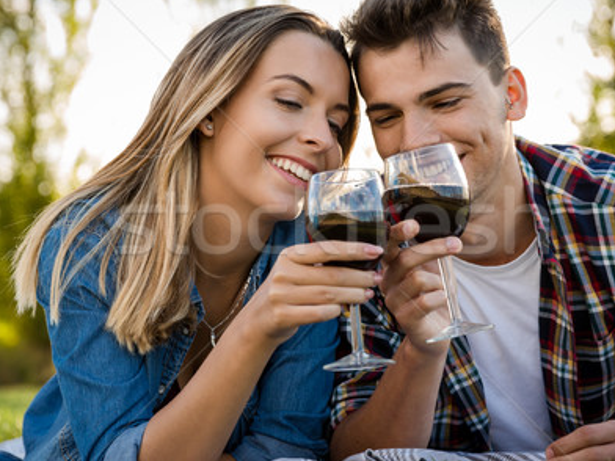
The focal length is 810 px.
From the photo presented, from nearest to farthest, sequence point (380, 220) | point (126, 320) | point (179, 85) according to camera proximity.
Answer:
point (380, 220), point (126, 320), point (179, 85)

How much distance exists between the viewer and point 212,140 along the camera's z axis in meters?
3.37

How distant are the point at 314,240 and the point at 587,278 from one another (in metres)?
1.32

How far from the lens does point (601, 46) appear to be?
13.8 m

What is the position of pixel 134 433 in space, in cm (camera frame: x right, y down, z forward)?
(-57, 67, 267)

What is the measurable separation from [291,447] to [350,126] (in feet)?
4.70

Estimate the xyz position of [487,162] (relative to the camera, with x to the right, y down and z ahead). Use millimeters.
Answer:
(771, -293, 3439)

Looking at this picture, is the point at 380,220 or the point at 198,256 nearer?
the point at 380,220

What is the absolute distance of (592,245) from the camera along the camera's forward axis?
3220 millimetres

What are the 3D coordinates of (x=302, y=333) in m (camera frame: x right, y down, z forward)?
(-0.02, 0.41, 3.24)

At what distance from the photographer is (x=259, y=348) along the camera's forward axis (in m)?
2.46

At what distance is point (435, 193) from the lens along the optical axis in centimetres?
253

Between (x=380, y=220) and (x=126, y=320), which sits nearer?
(x=380, y=220)

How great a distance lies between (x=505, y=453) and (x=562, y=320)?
1.97 feet

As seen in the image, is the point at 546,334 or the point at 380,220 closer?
the point at 380,220

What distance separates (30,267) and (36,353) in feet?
37.4

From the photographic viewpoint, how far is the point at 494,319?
345 centimetres

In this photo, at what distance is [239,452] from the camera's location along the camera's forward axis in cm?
309

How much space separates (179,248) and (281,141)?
573 mm

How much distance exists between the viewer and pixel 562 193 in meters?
3.41

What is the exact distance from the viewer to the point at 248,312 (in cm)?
245

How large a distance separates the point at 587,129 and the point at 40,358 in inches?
396

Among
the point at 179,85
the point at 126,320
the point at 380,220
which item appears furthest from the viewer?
the point at 179,85
